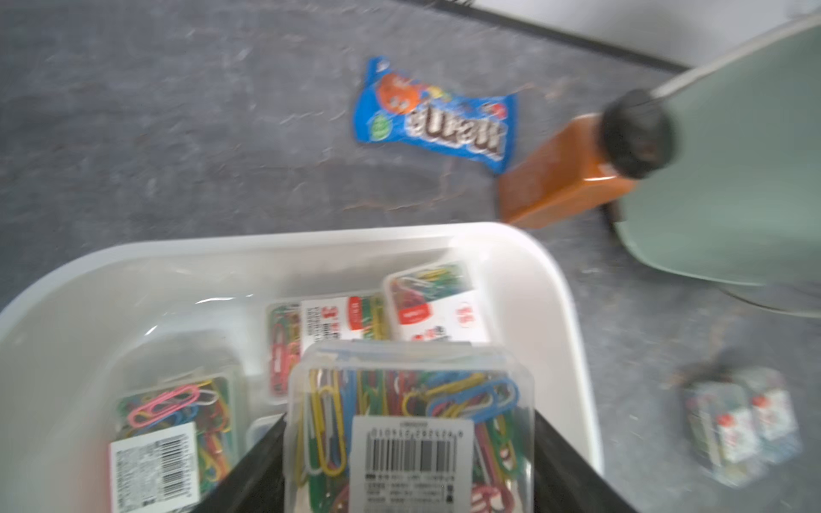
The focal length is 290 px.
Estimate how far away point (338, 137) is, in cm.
20.8
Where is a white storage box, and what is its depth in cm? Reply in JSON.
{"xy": [146, 293], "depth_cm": 12.1}
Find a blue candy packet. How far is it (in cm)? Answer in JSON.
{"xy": [406, 111], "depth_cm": 20.6}
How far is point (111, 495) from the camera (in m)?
0.121
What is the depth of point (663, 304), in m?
0.281
